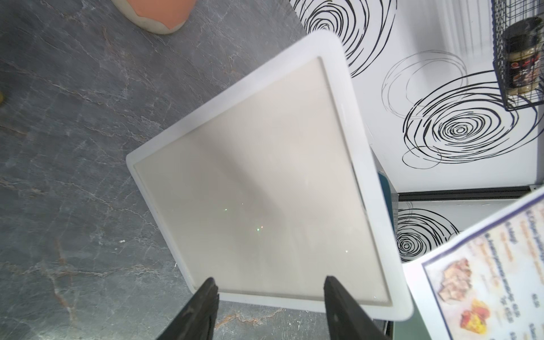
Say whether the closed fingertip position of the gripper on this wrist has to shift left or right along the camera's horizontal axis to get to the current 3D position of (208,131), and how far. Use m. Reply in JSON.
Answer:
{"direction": "left", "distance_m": 0.046}

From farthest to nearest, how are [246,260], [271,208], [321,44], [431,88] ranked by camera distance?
[431,88]
[246,260]
[271,208]
[321,44]

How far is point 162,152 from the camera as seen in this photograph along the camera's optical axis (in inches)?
6.58

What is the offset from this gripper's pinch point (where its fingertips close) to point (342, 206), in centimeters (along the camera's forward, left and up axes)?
(2.3, -4.5, 3.1)

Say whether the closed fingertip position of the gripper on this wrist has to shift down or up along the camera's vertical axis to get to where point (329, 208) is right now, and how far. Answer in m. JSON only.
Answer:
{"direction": "up", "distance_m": 0.029}

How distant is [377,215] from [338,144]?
0.147 ft

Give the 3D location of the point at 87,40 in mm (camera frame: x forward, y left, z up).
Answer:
(192, 185, 125)

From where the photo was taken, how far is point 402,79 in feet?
1.78

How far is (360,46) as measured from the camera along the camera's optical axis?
51.9cm

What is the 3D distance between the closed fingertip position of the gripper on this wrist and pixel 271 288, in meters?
0.08

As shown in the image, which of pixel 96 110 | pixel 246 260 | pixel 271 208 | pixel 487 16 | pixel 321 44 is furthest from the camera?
pixel 487 16

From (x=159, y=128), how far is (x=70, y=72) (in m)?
0.09

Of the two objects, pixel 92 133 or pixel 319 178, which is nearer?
pixel 319 178

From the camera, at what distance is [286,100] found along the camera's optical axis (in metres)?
0.11

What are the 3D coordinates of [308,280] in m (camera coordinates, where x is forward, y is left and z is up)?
(0.146, -0.030, -0.078)

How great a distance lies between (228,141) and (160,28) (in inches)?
7.42

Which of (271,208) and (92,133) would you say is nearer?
(271,208)

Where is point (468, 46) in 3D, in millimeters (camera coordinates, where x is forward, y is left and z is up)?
(442, -463, 276)

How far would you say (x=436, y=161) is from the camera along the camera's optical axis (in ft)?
2.30

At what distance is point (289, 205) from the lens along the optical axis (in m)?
0.14

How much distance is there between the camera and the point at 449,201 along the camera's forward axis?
30.84 inches

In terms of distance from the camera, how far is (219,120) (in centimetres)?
13.5

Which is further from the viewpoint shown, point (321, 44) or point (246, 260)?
point (246, 260)

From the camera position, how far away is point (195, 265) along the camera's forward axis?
0.20 metres

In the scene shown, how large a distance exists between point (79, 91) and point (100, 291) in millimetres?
179

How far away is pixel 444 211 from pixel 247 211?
971mm

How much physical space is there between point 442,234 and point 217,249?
92.8 centimetres
